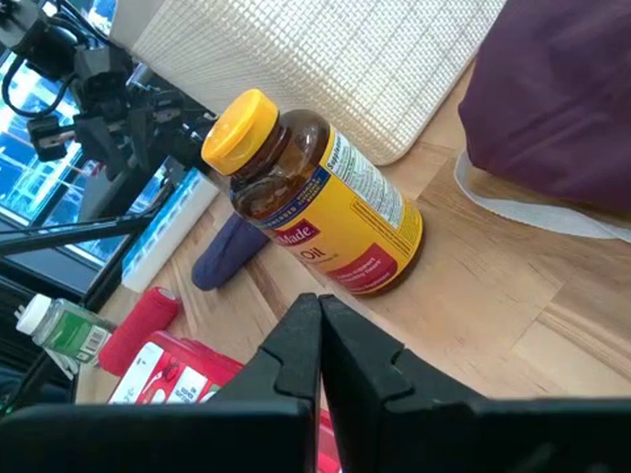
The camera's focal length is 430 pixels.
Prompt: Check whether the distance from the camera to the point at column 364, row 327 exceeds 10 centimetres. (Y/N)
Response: N

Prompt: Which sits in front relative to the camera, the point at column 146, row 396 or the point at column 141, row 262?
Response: The point at column 146, row 396

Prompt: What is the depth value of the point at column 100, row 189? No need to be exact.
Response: 98 centimetres

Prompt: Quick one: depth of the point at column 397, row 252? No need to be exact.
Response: 26 centimetres

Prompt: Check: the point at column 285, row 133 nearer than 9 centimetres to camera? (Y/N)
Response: N

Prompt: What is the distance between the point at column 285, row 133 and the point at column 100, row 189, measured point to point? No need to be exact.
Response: 92 centimetres

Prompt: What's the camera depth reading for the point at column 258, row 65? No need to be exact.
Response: 28 centimetres

